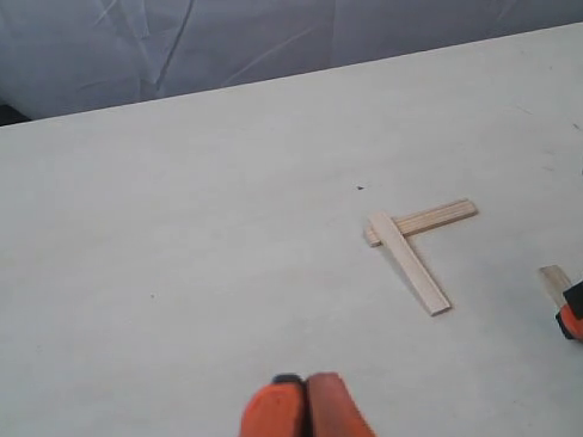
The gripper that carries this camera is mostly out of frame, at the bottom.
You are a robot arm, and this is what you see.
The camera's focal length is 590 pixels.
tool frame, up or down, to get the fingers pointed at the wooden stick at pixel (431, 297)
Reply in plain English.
The gripper should go down.

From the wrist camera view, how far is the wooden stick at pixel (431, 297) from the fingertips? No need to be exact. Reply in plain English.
It measures 39 centimetres.

